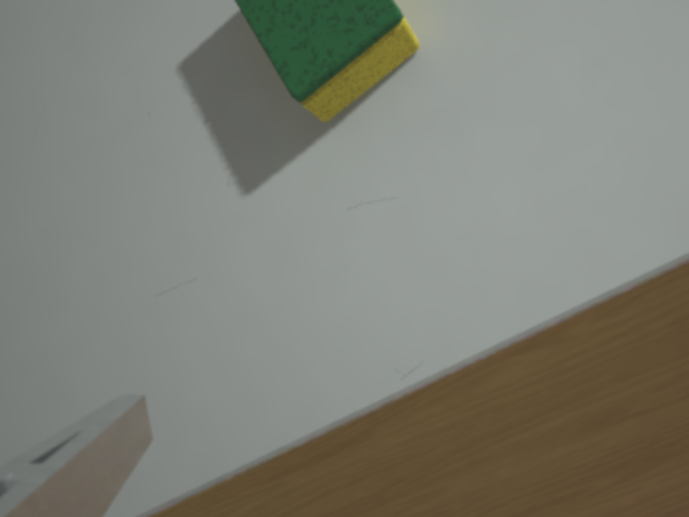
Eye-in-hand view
Query: How far from the camera would you say the sponge at 316,5 is?
Result: That's 23.7 centimeters.
Query: What would it take, sideways and vertically, for the arm to point at the sponge at 316,5?
Result: That's 5.0 centimeters to the left and 8.9 centimeters up.
Query: Give the two-axis move, ignoring depth, that centers the gripper on the spot at pixel 57,67.
Result: It needs 23.9 centimeters to the left and 6.5 centimeters up.
Query: What's the range from the camera to the spot at pixel 57,67?
Result: The depth is 33.3 centimeters.
Query: Give the lateral move that would center the gripper on the spot at pixel 47,424.
Result: From here, 21.6 centimeters to the left.
